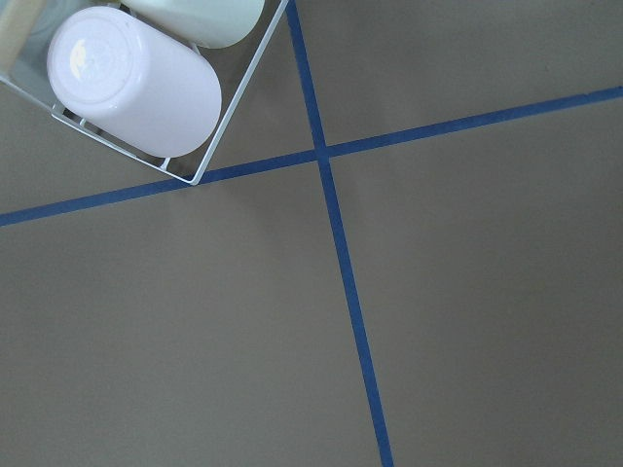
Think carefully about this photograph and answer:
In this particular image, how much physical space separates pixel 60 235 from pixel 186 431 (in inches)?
7.71

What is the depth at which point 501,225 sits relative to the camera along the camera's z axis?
38.4 cm

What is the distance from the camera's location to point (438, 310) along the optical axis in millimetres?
382

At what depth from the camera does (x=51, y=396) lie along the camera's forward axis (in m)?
0.38

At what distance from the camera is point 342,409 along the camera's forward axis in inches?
14.94

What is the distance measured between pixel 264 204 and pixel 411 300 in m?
0.15

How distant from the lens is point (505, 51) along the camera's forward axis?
388mm

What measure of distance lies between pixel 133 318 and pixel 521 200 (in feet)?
1.12

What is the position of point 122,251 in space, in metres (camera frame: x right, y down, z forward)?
(-0.160, 0.013, 0.382)

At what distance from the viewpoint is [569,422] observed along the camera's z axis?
38.0 centimetres

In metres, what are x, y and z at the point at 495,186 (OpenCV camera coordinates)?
(0.156, -0.042, 0.385)

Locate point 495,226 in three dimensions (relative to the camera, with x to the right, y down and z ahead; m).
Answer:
(0.156, -0.008, 0.384)

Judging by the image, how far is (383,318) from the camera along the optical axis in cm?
38.2

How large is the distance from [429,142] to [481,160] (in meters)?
0.05

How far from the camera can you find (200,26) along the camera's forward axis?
272 mm

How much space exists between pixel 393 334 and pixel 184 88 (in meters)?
0.25

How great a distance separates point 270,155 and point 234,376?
0.619 feet

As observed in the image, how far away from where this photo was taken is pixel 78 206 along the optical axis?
0.38 metres
